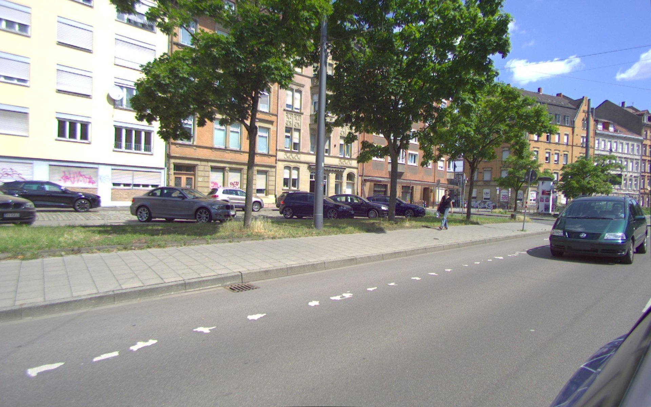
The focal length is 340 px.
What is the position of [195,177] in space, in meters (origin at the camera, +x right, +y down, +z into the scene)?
(-9.61, -1.66, 25.78)

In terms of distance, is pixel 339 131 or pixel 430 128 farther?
pixel 339 131

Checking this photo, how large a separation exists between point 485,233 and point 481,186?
52785 mm

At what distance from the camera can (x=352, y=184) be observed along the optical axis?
119 feet

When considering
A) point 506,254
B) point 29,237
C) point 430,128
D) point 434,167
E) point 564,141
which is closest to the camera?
point 29,237

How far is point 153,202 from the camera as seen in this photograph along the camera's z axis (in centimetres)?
1318

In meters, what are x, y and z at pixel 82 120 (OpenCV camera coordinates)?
(-14.84, -4.72, 20.96)

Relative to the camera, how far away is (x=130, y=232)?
30.9ft

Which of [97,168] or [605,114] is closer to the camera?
[97,168]

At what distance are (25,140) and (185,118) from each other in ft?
51.0

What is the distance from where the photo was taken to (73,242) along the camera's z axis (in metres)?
7.19

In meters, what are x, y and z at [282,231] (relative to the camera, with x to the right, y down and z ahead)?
(-1.23, 0.98, 10.66)

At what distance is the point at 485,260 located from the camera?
8.59m

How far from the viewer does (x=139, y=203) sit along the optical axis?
13.3 meters

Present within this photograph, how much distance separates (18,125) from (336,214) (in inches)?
732

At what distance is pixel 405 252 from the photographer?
9.29m

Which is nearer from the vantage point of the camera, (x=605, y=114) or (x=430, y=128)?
(x=430, y=128)

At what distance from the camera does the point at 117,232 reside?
9158mm

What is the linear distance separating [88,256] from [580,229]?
1166cm

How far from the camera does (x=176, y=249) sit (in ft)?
25.0

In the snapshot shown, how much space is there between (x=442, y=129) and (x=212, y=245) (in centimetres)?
1400

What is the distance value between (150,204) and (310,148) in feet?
71.6

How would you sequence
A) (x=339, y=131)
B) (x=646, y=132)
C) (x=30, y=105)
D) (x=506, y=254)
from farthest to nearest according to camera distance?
(x=646, y=132)
(x=339, y=131)
(x=30, y=105)
(x=506, y=254)
